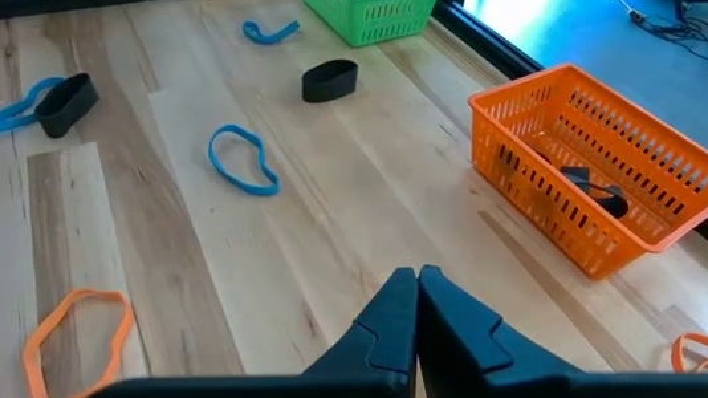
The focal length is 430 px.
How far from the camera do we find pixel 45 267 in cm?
25.7

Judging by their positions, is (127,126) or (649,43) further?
(649,43)

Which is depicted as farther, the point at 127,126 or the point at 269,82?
the point at 269,82

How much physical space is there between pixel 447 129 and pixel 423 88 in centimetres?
6.1

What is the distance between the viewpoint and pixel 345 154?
0.335m

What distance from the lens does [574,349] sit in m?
0.235

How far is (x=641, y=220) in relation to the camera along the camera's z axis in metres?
0.299

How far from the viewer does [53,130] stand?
12.83 inches

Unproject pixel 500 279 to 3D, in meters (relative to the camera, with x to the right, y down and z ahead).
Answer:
(0.092, 0.050, 0.265)

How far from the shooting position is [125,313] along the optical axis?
0.780ft

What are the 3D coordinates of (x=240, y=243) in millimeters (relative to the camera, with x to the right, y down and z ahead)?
(-71, 28, 275)

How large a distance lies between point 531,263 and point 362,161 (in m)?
0.142

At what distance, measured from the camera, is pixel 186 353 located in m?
0.227

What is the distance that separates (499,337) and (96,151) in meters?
0.337

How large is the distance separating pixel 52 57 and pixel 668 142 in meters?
0.507

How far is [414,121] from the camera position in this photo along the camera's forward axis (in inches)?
14.49

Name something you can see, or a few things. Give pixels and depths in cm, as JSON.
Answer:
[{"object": "orange basket", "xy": [610, 171], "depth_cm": 32.3}]

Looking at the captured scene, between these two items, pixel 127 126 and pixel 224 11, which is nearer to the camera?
pixel 127 126
